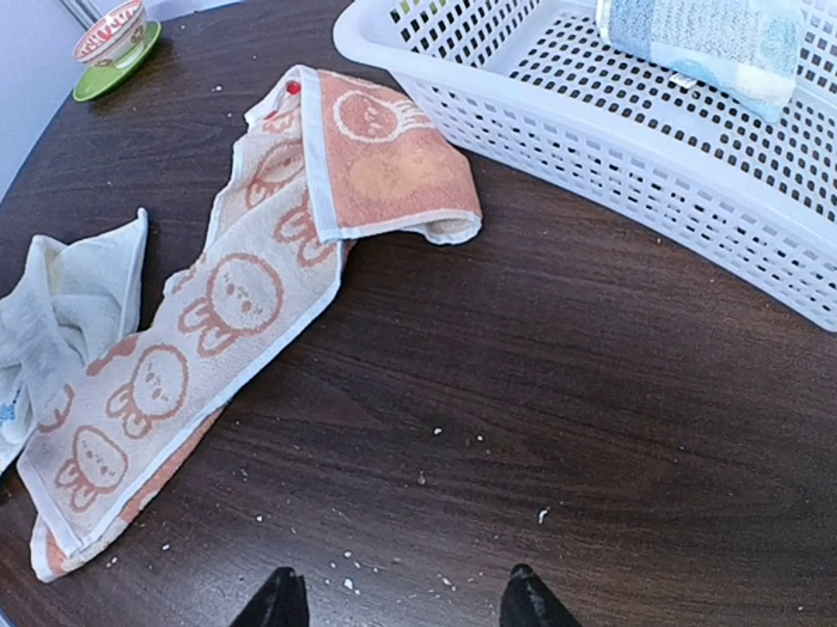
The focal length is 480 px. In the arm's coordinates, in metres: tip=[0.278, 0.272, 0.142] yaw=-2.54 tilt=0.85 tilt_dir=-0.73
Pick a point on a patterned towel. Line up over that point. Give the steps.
Patterned towel: at (341, 162)
Spot straight below the gripper: (475, 553)
Offset right in the picture ≈ -0.055 m
Offset up in the picture ≈ 0.206 m
Picture right, in the arm's axes = (cos(yaw), sin(yaw)) = (cos(-2.54), sin(-2.54)) = (-0.824, -0.566)
Picture up, in the arm's axes = (-sin(yaw), cos(yaw)) = (0.566, -0.824)
Move = offset right × picture right + offset up × picture up = -0.055 × (-0.824, -0.566) + 0.206 × (0.566, -0.824) = (0.162, -0.139) m
Target = tip + move = (0.278, 0.272) + (0.162, -0.139) = (0.440, 0.133) m
Length of the move = √(0.162² + (-0.139)²) = 0.213 m
Lined up before the move (within 0.02 m)? 0.213 ≥ 0.02, so no
